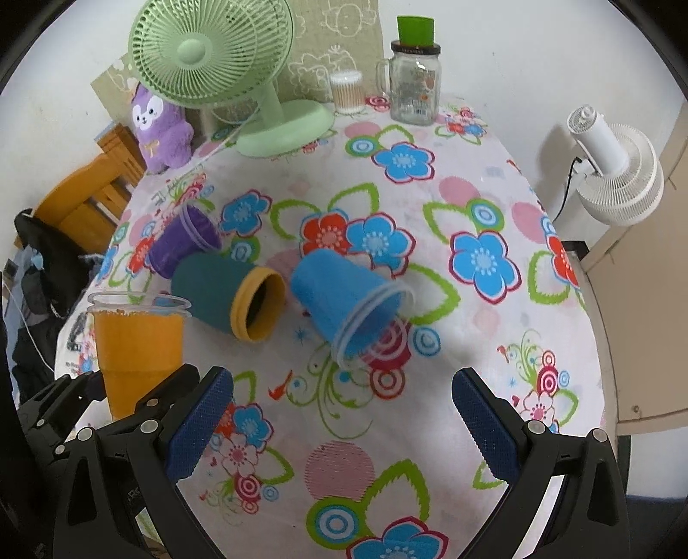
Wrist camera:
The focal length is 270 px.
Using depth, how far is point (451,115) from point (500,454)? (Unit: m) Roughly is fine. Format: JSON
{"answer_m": 0.49}
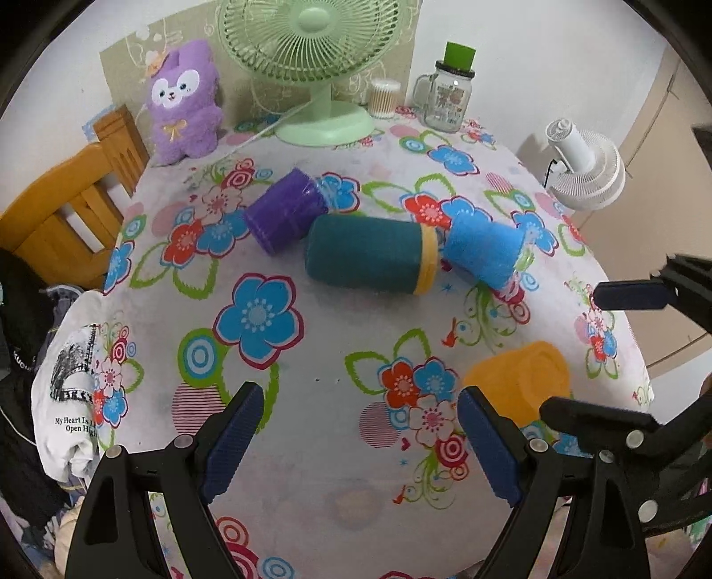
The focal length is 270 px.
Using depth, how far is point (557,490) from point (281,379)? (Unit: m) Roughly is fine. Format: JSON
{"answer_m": 0.21}
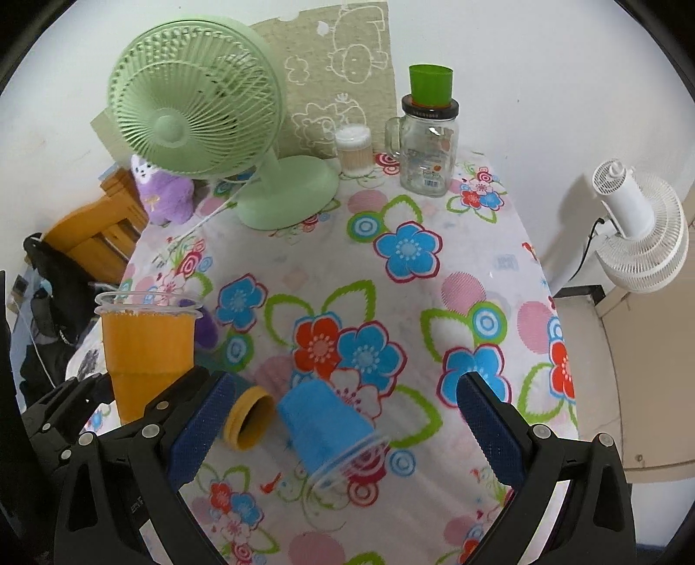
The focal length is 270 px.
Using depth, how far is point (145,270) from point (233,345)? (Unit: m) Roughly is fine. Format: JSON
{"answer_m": 0.28}
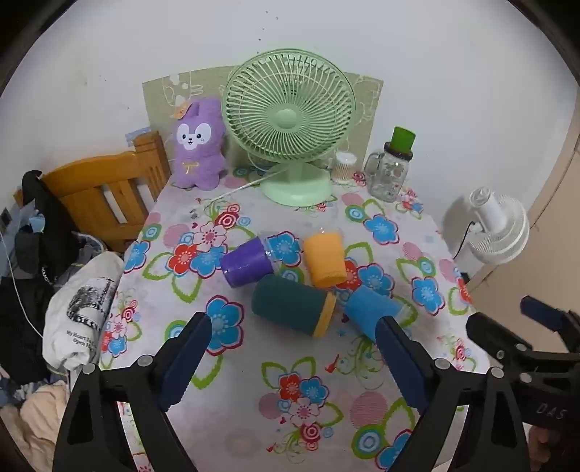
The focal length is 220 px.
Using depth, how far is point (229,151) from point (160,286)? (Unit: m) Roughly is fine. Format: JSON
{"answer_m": 0.39}
